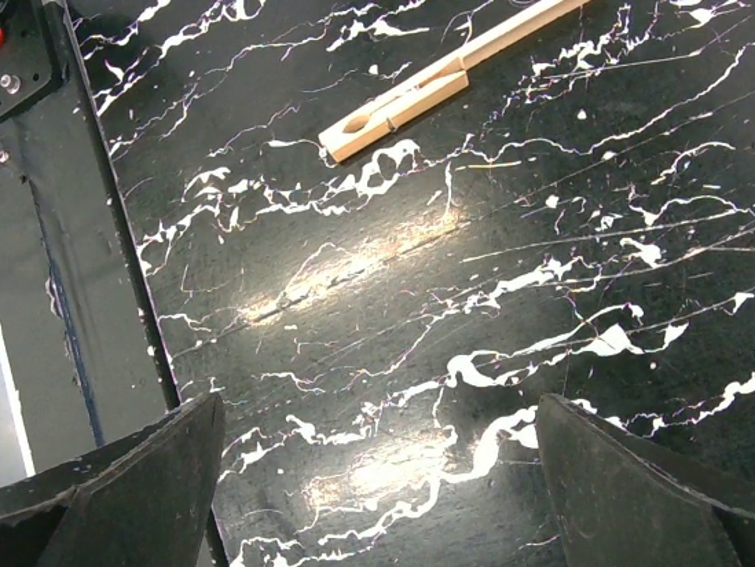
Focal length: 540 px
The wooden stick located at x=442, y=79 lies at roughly 30 cm from the camera.
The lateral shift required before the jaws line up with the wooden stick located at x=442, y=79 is 3 cm to the right.
